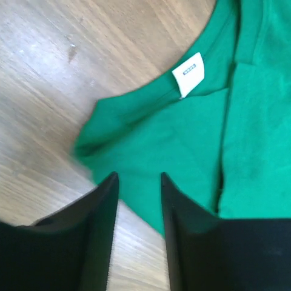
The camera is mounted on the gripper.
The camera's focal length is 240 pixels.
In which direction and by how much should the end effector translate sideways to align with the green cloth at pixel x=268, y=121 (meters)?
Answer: 0.143 meters right.
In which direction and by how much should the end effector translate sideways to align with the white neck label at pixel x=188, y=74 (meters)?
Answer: 0.042 meters right.
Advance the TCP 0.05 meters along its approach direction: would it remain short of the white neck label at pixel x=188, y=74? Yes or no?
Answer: Yes.
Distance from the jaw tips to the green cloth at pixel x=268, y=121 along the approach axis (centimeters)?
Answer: Roughly 11.5 centimeters.
